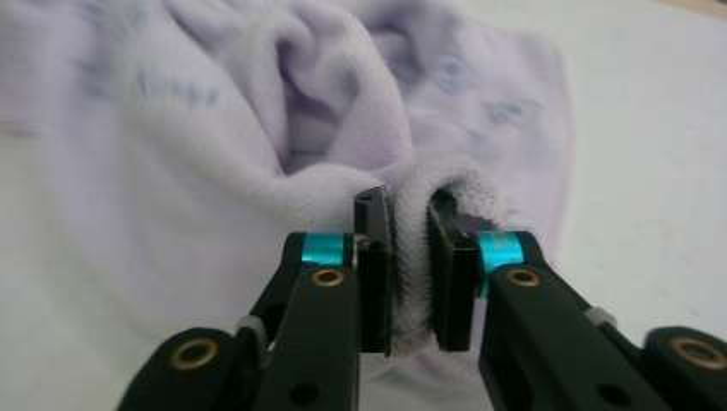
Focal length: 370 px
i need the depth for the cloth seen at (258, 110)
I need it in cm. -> 14.8 cm.
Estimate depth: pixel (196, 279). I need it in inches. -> 4.8 in.
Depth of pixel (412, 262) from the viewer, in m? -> 0.091 m.
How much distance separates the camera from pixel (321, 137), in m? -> 0.159 m.
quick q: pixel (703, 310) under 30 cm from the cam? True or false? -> True.
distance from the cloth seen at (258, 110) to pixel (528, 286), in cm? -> 12.0 cm.
